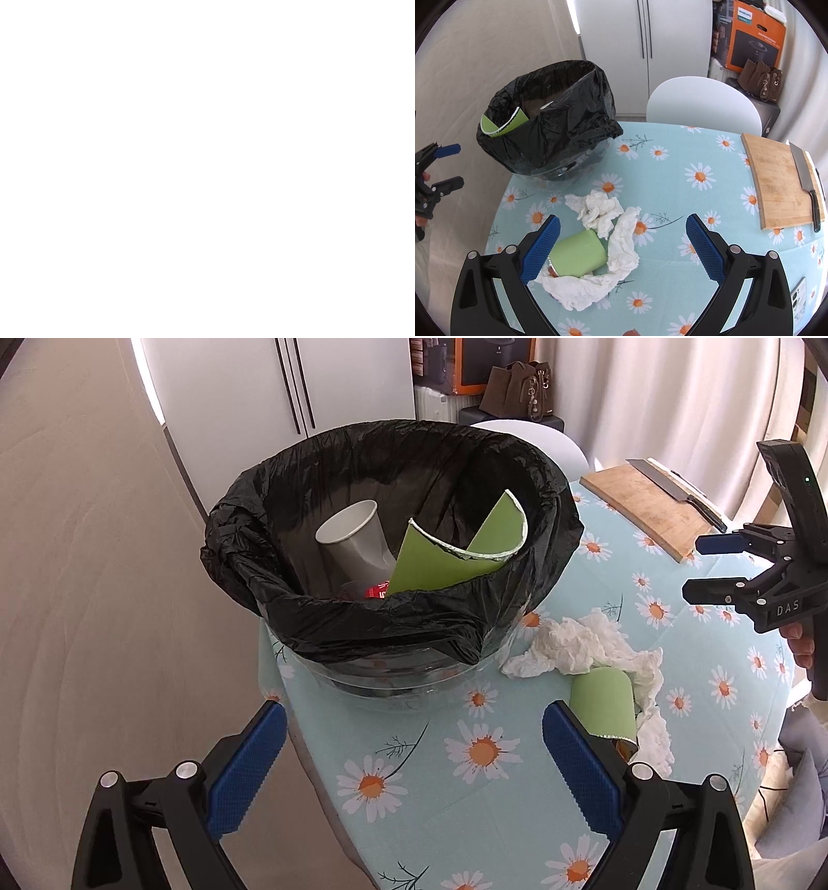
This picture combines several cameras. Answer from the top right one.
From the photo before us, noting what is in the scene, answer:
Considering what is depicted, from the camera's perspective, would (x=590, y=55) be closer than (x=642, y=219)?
No

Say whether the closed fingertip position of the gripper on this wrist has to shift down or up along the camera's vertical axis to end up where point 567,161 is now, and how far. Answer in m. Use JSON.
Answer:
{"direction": "up", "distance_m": 0.052}

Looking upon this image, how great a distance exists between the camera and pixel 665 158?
0.327 metres

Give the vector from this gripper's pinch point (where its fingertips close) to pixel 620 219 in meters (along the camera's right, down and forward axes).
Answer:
(-0.002, 0.038, 0.116)

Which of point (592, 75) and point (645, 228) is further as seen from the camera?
point (645, 228)

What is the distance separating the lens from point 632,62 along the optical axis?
104.8cm

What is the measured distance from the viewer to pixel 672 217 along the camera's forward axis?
0.840 feet

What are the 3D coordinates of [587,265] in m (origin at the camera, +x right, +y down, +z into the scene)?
(-0.049, 0.135, 0.196)

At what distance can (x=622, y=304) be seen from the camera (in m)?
0.185

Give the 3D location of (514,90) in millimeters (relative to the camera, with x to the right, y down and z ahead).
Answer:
(-233, -177, 257)

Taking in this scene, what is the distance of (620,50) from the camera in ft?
3.175

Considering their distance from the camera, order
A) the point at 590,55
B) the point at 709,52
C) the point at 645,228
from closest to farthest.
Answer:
1. the point at 645,228
2. the point at 709,52
3. the point at 590,55

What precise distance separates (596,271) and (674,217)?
0.527 feet

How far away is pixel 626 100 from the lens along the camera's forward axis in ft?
4.545

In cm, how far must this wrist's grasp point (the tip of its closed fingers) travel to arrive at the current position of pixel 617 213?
12.5

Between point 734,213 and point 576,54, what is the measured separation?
4.246 ft

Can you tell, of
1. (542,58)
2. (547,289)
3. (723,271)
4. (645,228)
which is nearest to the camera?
(723,271)

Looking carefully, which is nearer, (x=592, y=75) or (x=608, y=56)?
(x=592, y=75)

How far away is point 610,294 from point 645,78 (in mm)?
1381

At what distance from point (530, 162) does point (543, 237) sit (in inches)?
5.74

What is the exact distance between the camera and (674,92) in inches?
16.59

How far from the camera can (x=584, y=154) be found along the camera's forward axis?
246 millimetres

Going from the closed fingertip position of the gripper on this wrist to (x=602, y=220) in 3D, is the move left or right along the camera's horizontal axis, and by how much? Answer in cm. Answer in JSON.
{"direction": "left", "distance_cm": 2.9}

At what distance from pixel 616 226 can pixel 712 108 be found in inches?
16.80

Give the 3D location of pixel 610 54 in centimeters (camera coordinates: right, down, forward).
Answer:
(-8.2, -92.7, 101.2)

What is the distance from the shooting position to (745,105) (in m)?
0.345

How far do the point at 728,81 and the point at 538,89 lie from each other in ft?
3.649
